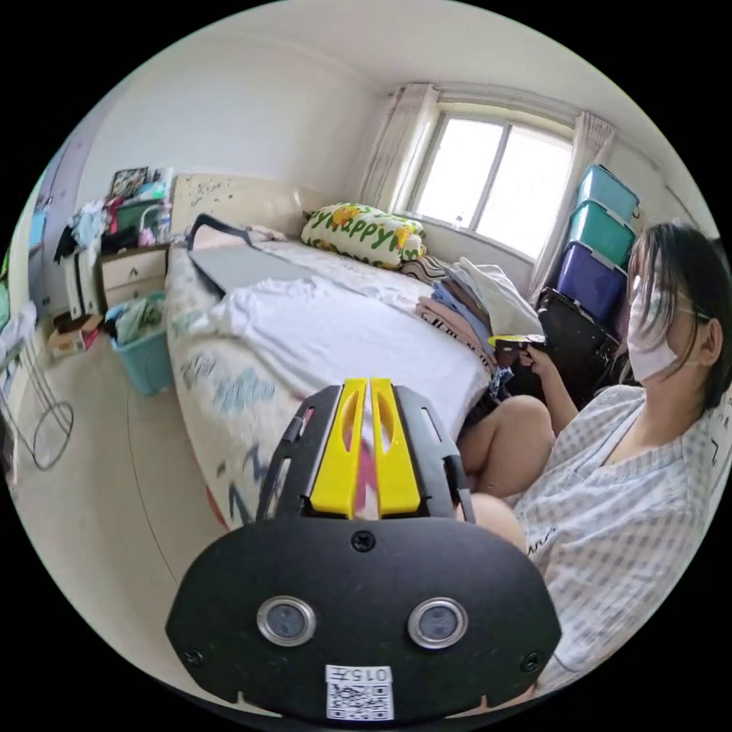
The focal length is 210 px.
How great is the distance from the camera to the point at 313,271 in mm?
999

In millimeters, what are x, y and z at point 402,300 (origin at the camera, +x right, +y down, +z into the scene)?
(164, -343, 963)

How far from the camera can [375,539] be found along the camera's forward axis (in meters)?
0.045

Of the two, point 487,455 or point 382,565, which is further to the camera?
point 487,455

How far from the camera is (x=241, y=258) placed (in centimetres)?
96.0

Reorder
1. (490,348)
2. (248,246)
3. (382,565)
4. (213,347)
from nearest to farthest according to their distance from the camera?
1. (382,565)
2. (213,347)
3. (490,348)
4. (248,246)

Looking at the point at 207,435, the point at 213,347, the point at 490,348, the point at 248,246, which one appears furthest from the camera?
the point at 248,246

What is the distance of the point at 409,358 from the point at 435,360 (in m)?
0.083

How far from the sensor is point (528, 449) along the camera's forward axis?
16.06 inches

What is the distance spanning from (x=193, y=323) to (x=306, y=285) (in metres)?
0.421

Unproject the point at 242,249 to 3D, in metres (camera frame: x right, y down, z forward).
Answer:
(-0.854, -0.837, 1.164)

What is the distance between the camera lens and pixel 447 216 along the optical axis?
191.9 cm

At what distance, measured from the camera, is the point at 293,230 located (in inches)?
81.89

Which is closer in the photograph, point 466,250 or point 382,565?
point 382,565

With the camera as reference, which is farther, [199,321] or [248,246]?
[248,246]

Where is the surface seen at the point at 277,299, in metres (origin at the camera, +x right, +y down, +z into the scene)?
(-0.259, -0.213, 0.565)

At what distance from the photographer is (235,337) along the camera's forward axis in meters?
0.398

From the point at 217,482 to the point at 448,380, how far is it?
1.540 feet

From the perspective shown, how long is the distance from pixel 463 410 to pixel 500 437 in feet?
0.510

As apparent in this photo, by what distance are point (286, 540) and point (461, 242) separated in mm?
2369

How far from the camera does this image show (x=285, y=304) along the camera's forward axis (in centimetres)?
54.6

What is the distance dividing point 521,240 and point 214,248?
2630 millimetres

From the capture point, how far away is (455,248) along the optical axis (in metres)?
1.813
